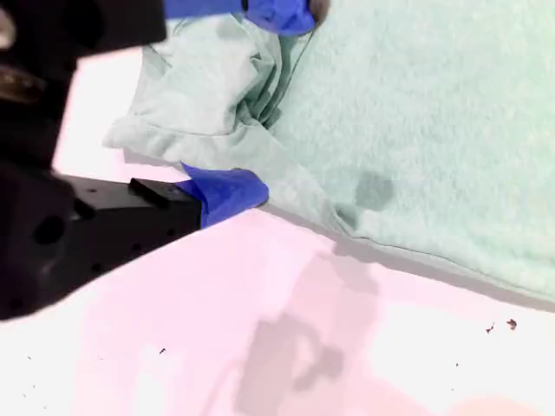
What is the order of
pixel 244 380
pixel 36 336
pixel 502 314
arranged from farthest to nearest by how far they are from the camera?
1. pixel 36 336
2. pixel 244 380
3. pixel 502 314

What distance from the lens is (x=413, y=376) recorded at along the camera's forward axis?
0.450 ft

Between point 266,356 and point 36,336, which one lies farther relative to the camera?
point 36,336

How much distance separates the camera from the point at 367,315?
0.494 ft

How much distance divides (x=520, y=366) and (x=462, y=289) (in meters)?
0.029

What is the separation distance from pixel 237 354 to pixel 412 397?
0.083 metres

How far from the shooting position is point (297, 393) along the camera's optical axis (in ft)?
0.526

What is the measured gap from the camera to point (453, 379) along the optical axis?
0.130 metres

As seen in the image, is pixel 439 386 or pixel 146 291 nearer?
pixel 439 386

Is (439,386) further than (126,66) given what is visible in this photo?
No

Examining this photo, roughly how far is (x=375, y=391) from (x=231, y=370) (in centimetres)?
7.2

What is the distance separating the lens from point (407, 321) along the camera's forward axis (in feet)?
0.467

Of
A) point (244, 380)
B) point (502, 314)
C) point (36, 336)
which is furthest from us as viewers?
point (36, 336)

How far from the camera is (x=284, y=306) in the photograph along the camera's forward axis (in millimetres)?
171

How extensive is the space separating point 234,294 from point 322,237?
2.30 inches

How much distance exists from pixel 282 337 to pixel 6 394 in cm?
25.4

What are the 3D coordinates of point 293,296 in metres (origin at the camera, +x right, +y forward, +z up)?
(-0.002, 0.170, -0.048)

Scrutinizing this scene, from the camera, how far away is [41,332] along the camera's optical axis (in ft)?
0.896

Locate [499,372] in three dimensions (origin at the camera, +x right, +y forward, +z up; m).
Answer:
(0.065, 0.123, -0.061)

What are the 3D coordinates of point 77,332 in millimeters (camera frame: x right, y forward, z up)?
(-143, 251, -95)

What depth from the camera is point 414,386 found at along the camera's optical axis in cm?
13.6

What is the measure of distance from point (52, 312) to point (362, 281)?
23.7cm

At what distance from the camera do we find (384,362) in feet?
0.471
